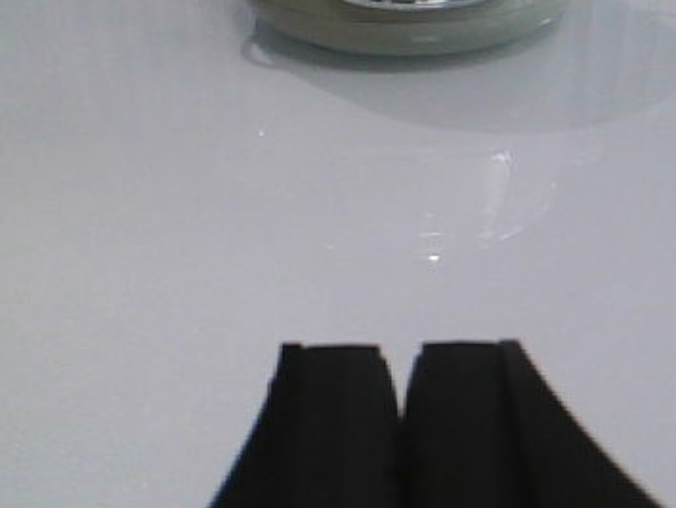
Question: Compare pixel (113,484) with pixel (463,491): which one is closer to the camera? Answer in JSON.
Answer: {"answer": "pixel (463,491)"}

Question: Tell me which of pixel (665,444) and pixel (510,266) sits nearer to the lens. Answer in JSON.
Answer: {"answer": "pixel (665,444)"}

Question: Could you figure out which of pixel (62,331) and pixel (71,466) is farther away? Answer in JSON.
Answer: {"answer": "pixel (62,331)"}

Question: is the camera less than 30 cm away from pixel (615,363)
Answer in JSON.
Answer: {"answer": false}

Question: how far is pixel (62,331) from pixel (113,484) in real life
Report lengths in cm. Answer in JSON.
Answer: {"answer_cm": 8.9}

